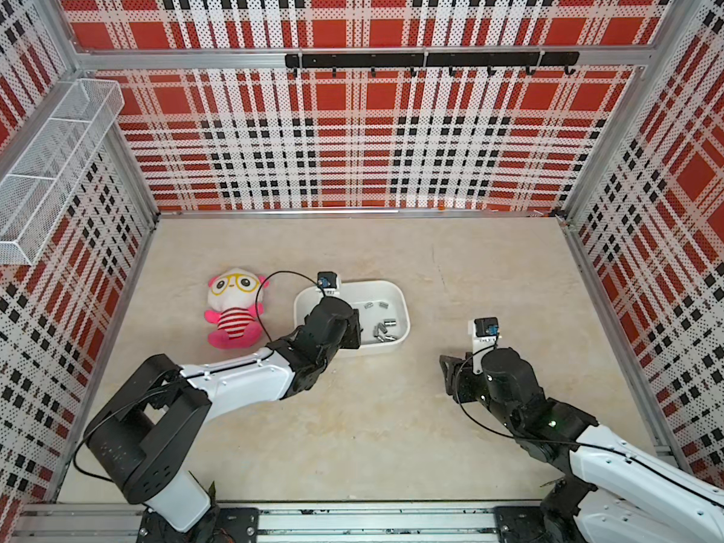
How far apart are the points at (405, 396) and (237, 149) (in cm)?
72.3
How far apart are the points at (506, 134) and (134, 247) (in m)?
1.021
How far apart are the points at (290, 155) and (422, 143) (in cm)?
34.0
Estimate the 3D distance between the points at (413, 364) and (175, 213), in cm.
79.6
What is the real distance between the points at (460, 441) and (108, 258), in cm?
89.8
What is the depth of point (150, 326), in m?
1.018
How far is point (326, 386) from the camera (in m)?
0.917
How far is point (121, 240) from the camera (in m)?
1.133
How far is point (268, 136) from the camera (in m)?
1.103
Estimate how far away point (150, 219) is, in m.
1.247
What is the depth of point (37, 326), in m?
0.818
